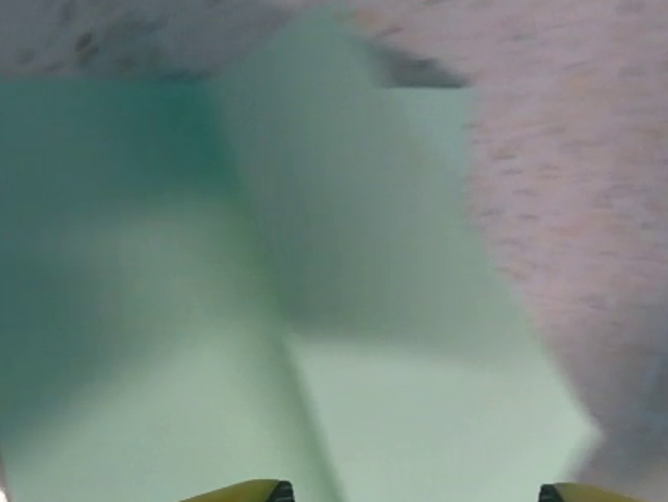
Q: depth of the spot at (562, 286)
A: 179 millimeters
Q: depth of the spot at (191, 66)
A: 104 millimeters
Q: depth of the spot at (4, 191)
A: 94 millimeters
Q: depth of the spot at (240, 251)
A: 117 millimeters
Q: depth of the spot at (36, 431)
A: 105 millimeters
Q: depth of the spot at (310, 426)
A: 137 millimeters
Q: 200 millimeters: is the spot at (346, 501) farther than that from the camera? Write 1 for yes and 0 for no.
A: 0
Q: Can you measure the spot at (562, 286) to the spot at (346, 501)?
A: 86 millimeters
